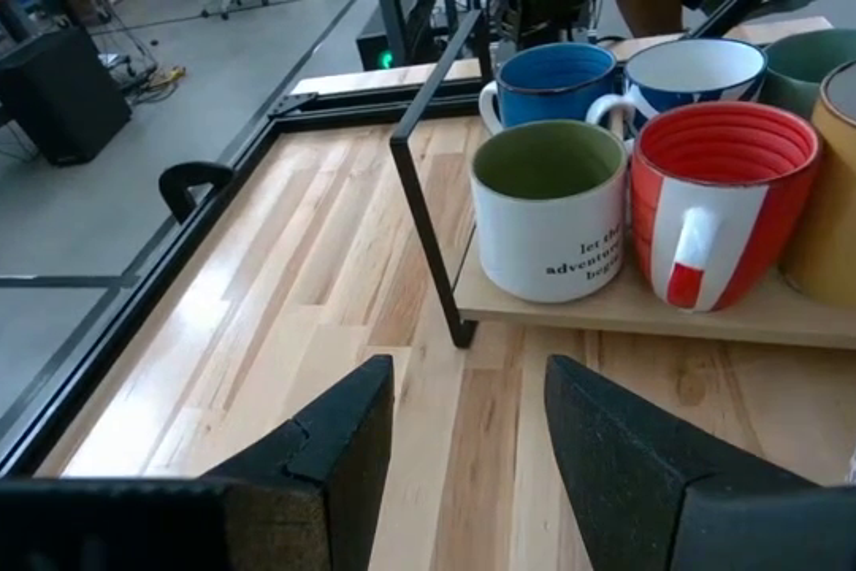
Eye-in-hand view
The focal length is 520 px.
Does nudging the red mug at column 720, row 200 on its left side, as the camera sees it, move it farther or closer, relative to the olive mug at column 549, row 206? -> farther
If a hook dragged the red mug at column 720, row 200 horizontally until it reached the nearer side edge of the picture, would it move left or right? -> right
